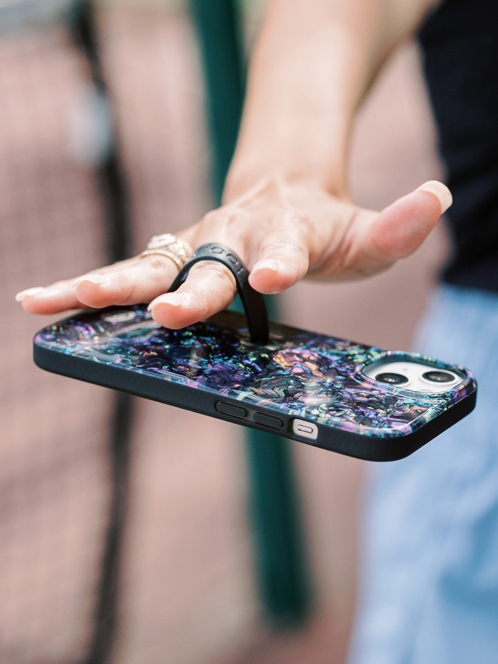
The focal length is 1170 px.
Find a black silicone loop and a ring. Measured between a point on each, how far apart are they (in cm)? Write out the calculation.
Black silicone loop: at (242, 286), depth ≈ 37.6 cm
Ring: at (169, 248), depth ≈ 39.5 cm
Difference in the image plane ≈ 2.8 cm
Depth difference = 39.5 - 37.6 = 1.9 cm
Distance = √(difference in the image plane² + depth difference²) = √(2.8² + 1.9²) = 3.4 cm
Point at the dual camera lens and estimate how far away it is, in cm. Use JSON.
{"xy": [425, 377], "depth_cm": 38.7}
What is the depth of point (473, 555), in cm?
44.6
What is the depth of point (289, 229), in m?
0.385
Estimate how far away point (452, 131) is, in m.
0.491
